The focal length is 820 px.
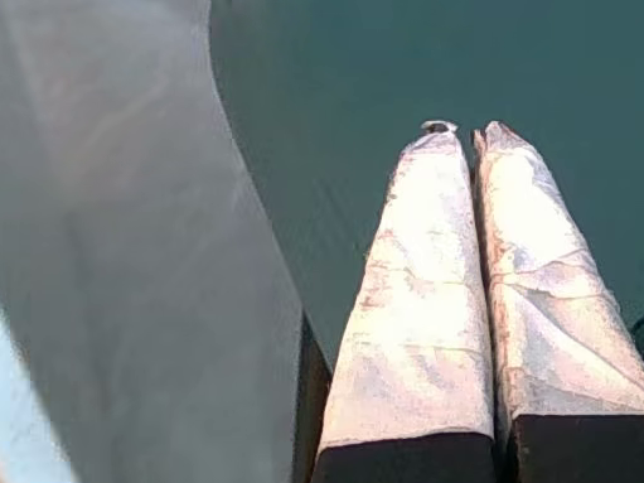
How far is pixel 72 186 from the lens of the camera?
1203 mm

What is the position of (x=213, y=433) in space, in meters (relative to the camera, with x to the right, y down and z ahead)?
(-0.113, 0.204, 0.906)

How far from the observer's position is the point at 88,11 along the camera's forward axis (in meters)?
1.565

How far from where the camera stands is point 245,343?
992 mm

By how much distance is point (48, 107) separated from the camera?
133.1 centimetres

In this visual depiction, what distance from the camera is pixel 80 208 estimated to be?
116.7 centimetres

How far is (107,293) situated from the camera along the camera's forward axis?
1058mm

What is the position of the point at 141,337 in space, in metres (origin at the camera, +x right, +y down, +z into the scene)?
(-0.210, 0.112, 1.004)

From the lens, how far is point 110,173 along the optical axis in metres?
1.224

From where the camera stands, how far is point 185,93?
1.362m

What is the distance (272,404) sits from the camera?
92.8 cm
